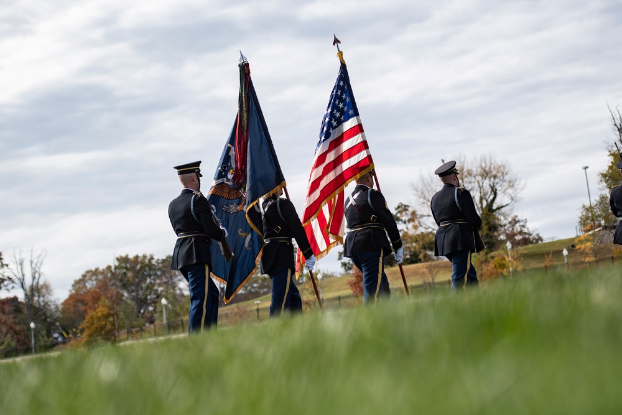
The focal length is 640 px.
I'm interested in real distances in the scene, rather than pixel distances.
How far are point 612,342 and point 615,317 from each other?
1.08 ft

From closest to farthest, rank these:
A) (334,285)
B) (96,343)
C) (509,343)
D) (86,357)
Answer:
(509,343)
(86,357)
(96,343)
(334,285)

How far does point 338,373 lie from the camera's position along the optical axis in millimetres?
1930

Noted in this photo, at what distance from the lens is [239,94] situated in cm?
1114

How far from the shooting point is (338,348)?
7.57ft

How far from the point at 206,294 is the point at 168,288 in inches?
2423

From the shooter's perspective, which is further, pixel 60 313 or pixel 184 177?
pixel 60 313

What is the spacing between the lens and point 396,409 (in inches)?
58.2

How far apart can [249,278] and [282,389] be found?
849 cm

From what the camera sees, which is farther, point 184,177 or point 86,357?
point 184,177

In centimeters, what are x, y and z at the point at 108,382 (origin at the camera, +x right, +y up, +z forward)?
(-74, -64, 236)

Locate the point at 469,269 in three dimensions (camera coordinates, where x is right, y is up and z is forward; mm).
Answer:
(2562, -1003, 10391)

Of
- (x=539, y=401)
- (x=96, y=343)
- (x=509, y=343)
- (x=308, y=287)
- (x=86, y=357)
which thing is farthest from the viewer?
(x=308, y=287)

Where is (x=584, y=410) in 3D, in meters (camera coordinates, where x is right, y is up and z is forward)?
(0.57, -0.42, 1.35)

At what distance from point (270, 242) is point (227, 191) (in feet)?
5.21

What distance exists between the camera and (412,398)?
1.54 m

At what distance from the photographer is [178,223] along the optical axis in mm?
8977

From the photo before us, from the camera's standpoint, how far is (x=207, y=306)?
8742mm

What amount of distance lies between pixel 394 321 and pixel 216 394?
1.05 m

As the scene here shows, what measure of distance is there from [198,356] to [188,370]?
0.30 m

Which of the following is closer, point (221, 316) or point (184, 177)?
point (184, 177)

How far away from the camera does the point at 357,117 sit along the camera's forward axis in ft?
37.9

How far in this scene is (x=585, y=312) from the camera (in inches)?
96.8
